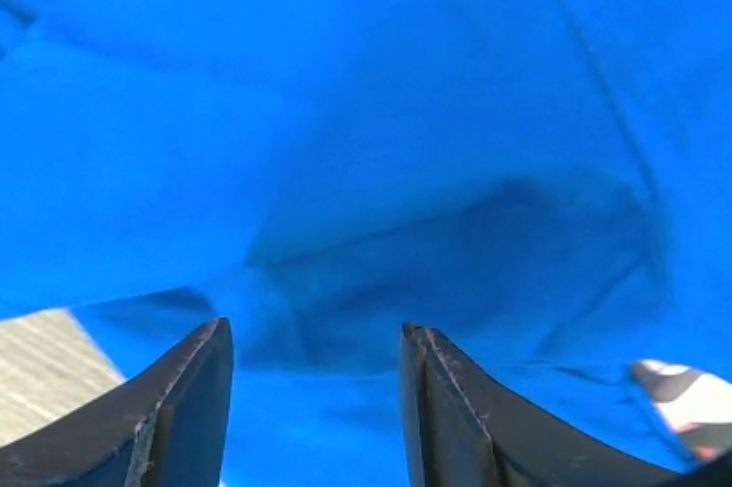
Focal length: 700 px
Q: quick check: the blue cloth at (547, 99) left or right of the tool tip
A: Right
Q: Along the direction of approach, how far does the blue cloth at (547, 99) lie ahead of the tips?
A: 39mm
